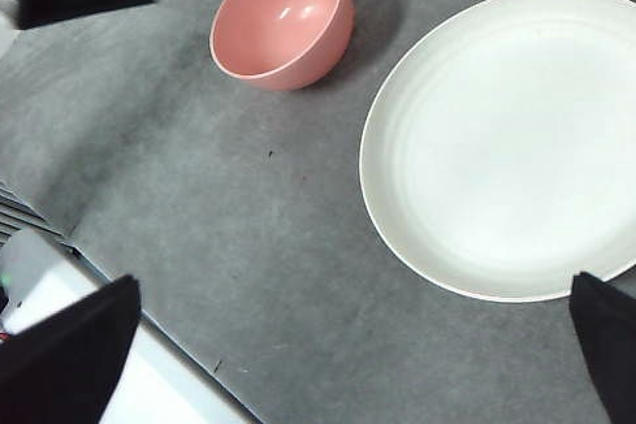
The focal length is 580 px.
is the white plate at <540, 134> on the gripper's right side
yes

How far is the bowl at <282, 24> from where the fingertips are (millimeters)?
about 407 mm

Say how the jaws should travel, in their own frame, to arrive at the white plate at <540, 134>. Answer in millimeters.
112 mm to the right / 47 mm down / 232 mm forward

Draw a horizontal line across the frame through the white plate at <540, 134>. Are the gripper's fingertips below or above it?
below

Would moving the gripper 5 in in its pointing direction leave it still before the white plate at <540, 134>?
yes

